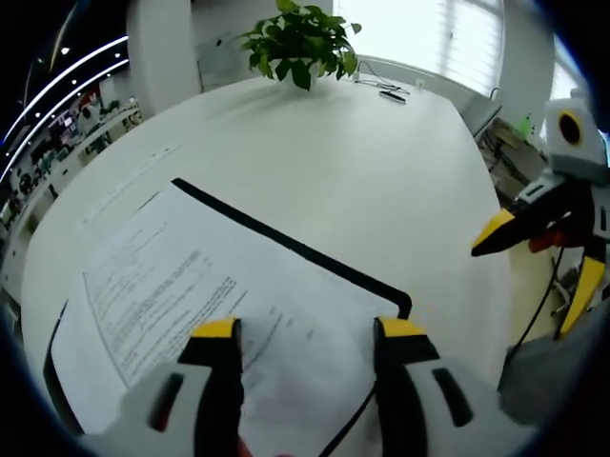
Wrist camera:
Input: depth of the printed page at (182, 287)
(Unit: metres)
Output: 0.132 metres
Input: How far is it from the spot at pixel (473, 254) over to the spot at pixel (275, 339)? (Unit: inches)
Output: 6.2 inches
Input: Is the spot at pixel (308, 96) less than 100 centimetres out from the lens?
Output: yes
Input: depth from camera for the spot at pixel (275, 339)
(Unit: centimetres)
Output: 11.1 centimetres
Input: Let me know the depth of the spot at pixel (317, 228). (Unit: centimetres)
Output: 18.3 centimetres
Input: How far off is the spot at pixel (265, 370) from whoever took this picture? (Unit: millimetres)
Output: 97 millimetres
